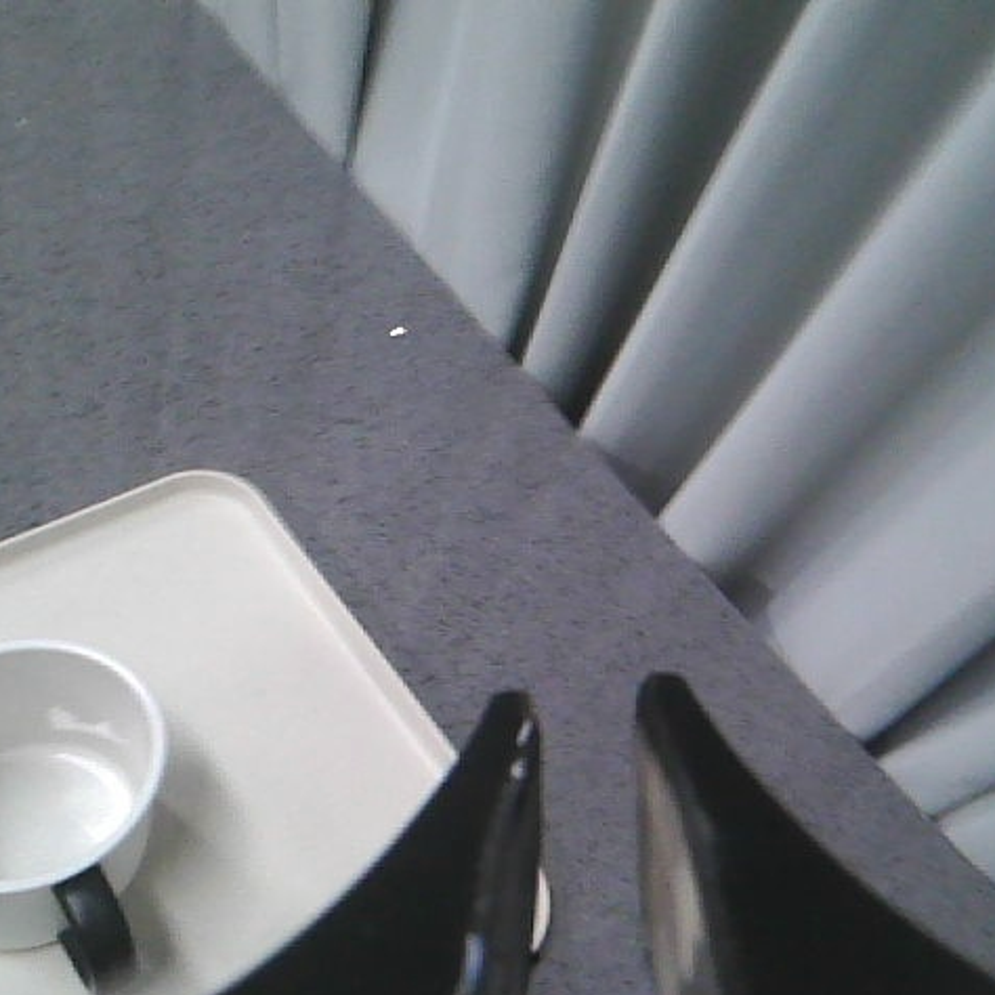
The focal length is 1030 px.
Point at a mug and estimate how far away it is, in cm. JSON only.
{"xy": [36, 733], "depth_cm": 44.2}
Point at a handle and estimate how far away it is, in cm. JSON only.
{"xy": [97, 939], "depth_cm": 35.2}
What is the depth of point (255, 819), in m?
0.459
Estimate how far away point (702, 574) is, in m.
0.632
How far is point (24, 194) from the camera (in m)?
0.646
